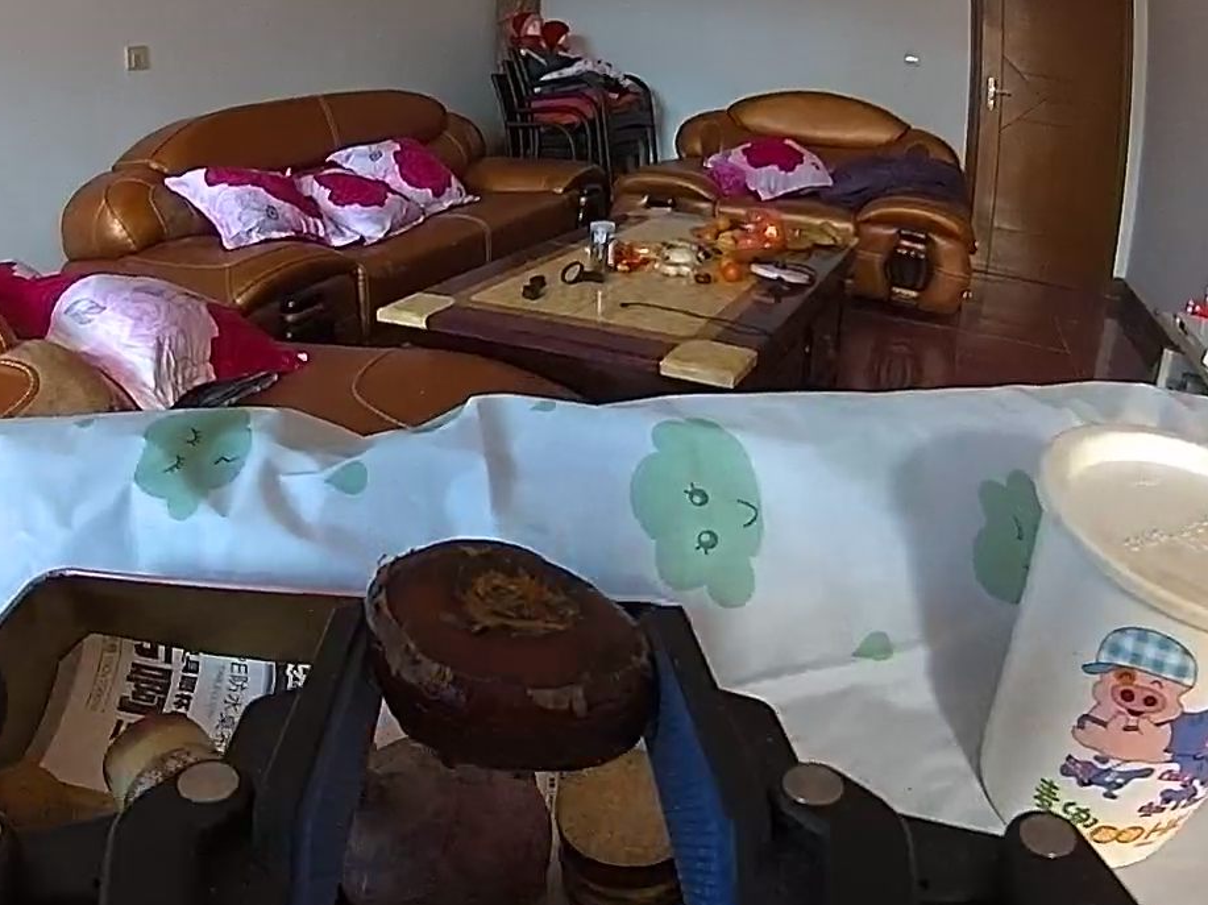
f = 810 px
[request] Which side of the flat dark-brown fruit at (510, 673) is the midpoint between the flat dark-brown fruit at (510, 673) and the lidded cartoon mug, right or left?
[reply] right
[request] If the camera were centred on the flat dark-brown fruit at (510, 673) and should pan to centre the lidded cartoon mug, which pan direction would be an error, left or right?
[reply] left
